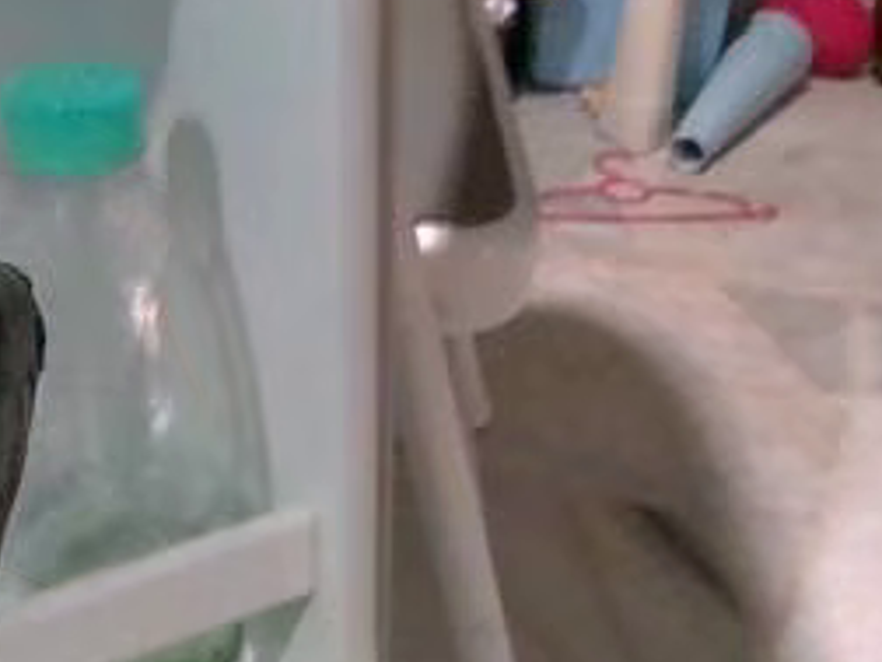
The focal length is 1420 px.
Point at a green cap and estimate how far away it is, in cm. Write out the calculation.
Position in the image: (68, 110)
Opposite edges: (1, 120), (141, 120)
Apparent size = 141 - 1 = 140 px
Real size ≈ 3.0 cm
Distance = focal length · real size / apparent size = 1420 · 3.0 / 140 = 30.4 cm
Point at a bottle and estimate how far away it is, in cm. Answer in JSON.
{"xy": [148, 460], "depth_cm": 38.3}
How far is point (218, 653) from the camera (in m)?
0.355
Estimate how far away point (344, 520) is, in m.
0.334
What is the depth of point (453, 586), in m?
0.571
